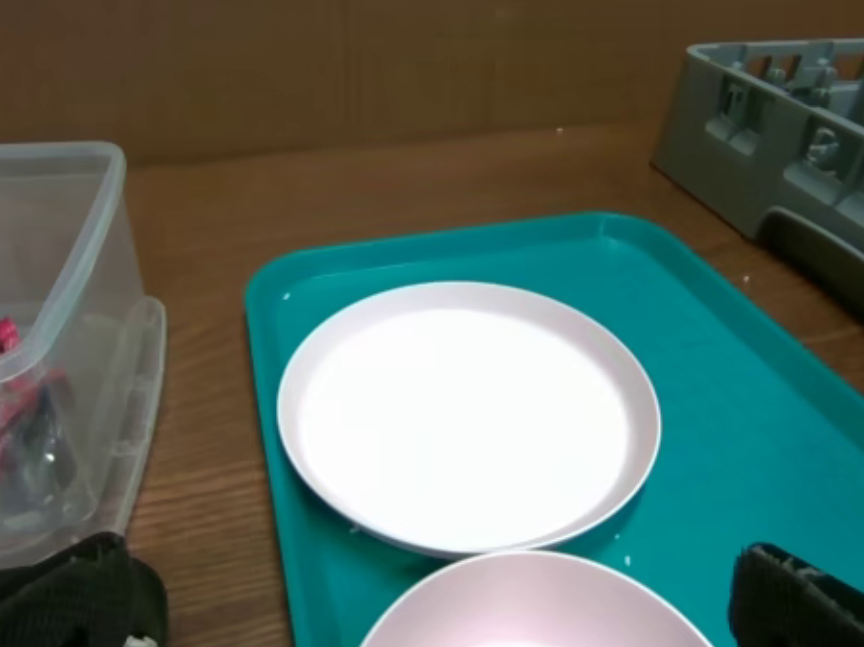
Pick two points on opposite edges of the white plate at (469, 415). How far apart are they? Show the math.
True size: about 18.1 cm
Edge pixels: (282, 436), (652, 396)
Size in pixels = sqrt((652 - 282)^2 + (436 - 396)^2) = 372 px
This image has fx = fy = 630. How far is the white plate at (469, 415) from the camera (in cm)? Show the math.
Depth = focal length * true size / size in pixels = 630 * 18.1 / 372 = 30.7 cm
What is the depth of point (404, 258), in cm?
43.0
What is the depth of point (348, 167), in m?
0.563
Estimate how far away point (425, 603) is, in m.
0.200
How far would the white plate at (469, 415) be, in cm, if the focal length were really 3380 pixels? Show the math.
Depth = focal length * true size / size in pixels = 3380 * 18.1 / 372 = 164.5 cm
